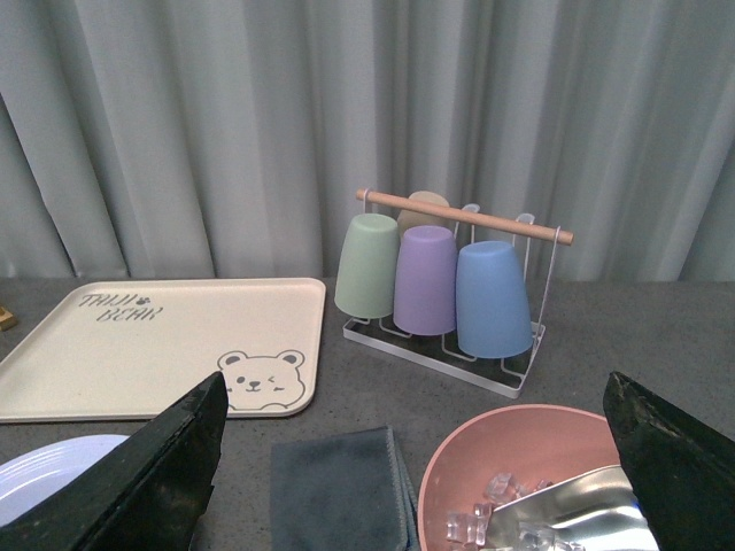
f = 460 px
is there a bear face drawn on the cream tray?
Yes, there's a bear face on the cream tray.
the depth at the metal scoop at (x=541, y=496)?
32.5 cm
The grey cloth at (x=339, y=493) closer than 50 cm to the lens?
yes
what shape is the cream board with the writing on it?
rectangle with rounded corners
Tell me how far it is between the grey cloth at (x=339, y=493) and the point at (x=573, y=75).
60.0 cm
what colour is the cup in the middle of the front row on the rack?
The middle cup is purple.
